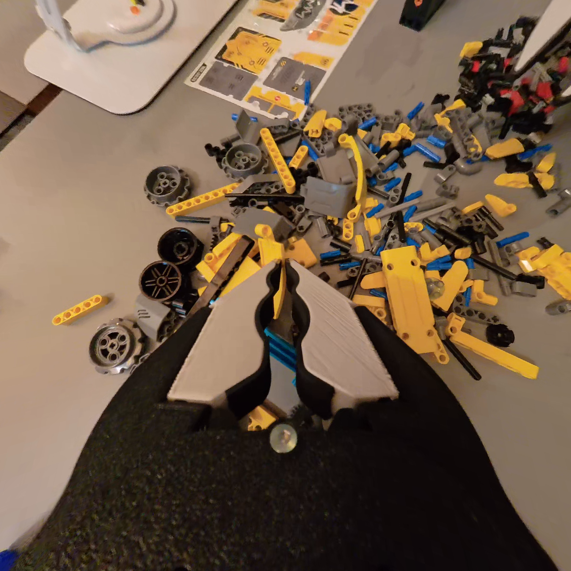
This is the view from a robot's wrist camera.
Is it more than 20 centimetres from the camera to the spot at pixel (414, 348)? No
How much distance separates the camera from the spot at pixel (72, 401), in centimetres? 17.6
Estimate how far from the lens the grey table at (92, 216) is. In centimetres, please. 21.2
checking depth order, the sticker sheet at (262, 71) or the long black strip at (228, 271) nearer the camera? long black strip
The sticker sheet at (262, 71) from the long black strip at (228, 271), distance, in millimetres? 222
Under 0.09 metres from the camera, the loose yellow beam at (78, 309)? No
